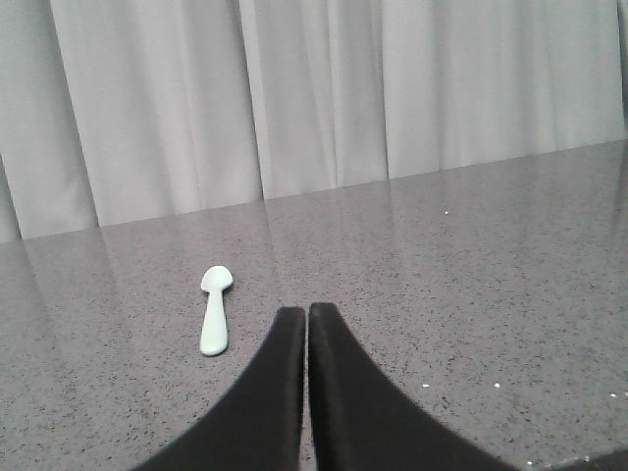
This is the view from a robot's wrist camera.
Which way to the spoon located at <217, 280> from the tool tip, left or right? Left, that's it.
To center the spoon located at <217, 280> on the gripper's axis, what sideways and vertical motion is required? Move the gripper 8.4 cm to the left and 17.4 cm down.
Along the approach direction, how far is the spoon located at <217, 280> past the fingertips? About 34.2 cm along the axis.
